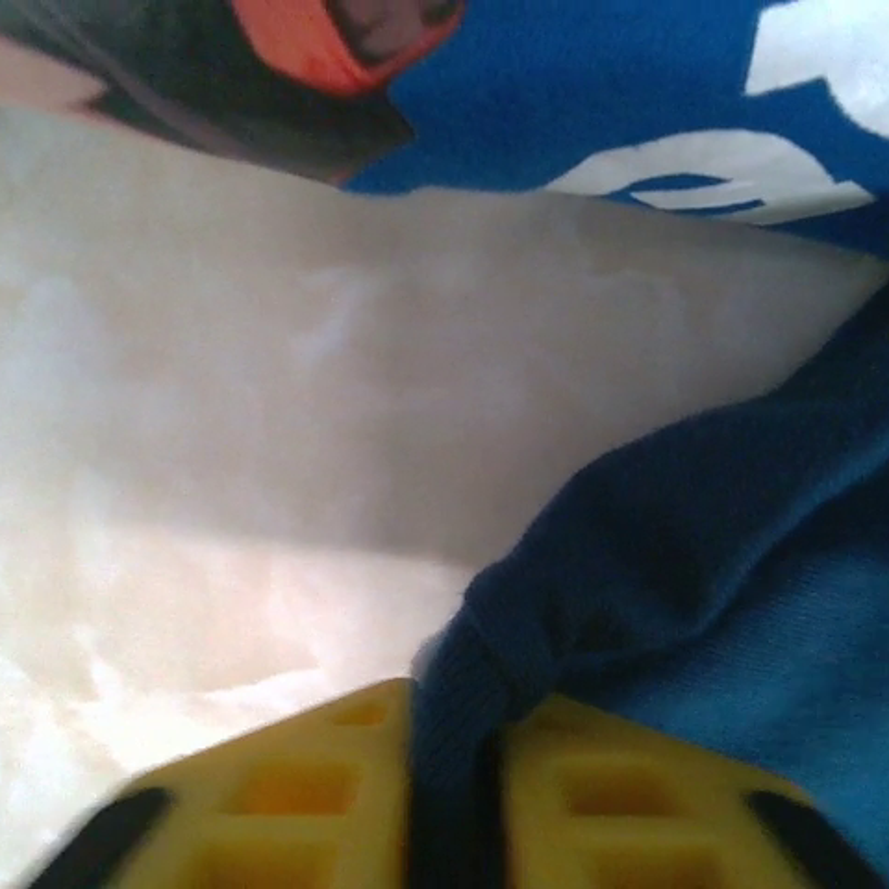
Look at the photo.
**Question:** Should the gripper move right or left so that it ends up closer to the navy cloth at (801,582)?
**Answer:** right

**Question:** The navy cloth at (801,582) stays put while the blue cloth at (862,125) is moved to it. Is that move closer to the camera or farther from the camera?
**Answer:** farther

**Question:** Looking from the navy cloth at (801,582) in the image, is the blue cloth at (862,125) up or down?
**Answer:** up

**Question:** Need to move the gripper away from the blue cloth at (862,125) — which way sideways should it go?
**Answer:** left

